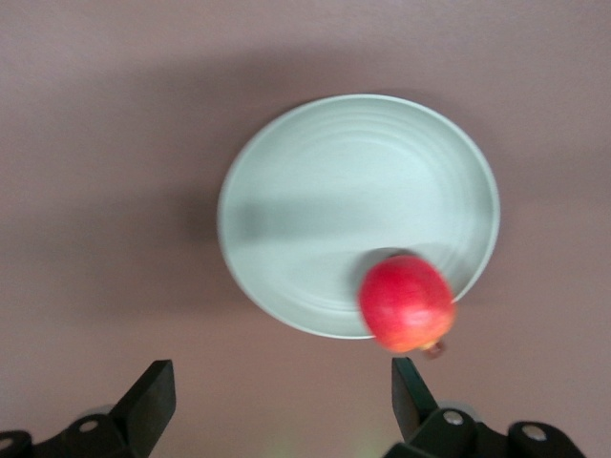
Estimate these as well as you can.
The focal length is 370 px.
Does the red fruit at pixel (407, 302) fit in 7 inches of space side to side? (Y/N) -> Y.
